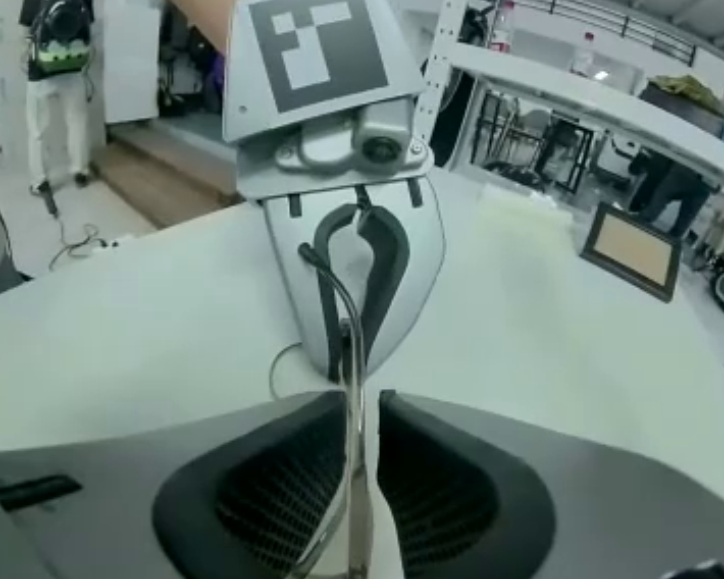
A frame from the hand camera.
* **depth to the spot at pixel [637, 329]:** 27.9cm
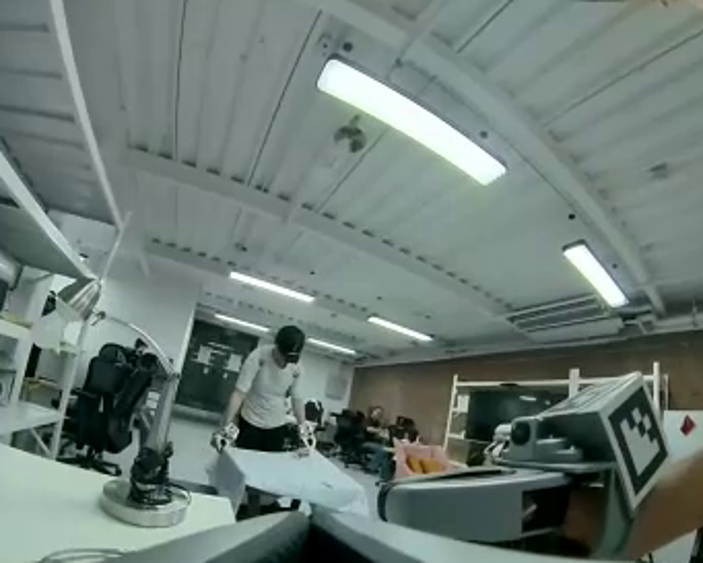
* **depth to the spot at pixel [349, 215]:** 321.5cm
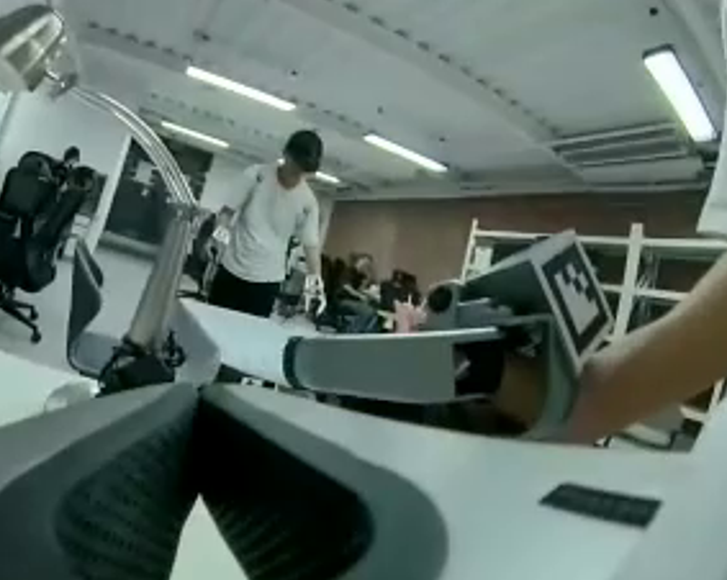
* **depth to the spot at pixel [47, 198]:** 200.9cm
